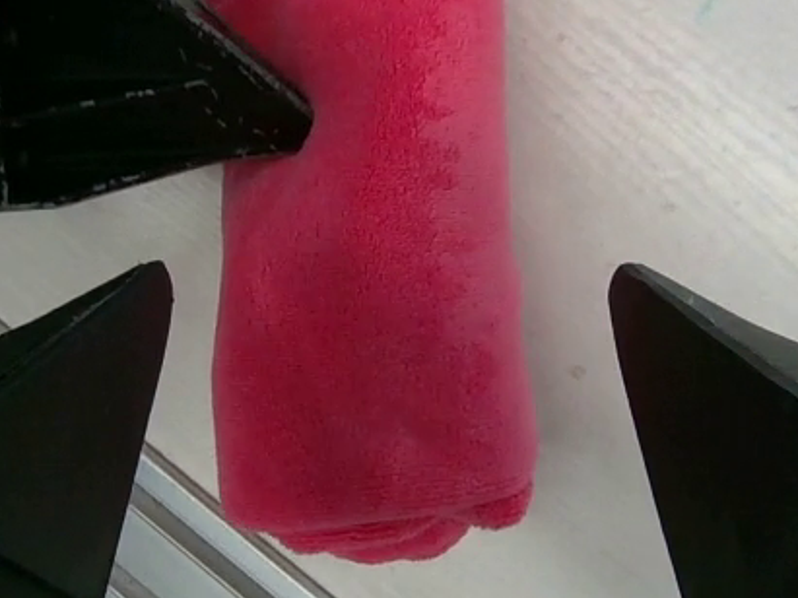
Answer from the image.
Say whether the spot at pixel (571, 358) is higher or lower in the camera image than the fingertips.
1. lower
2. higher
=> 1.
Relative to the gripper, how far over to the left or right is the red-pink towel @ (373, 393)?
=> 4 millimeters to the left
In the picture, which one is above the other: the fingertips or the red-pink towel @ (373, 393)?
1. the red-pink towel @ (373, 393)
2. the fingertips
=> 2.
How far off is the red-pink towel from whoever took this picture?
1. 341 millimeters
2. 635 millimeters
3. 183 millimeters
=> 3.
